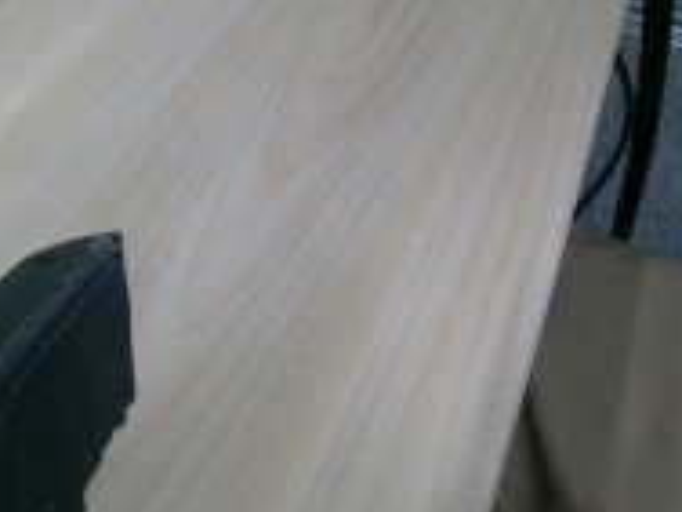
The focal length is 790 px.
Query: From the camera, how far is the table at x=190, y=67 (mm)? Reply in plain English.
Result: I'd estimate 213 mm.
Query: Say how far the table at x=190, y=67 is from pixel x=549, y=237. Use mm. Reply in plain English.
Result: It's about 105 mm.
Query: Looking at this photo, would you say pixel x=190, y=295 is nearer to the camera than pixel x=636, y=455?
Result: Yes.
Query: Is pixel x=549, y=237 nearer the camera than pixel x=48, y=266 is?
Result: No.
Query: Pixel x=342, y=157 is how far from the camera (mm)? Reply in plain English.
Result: 196 mm or so.
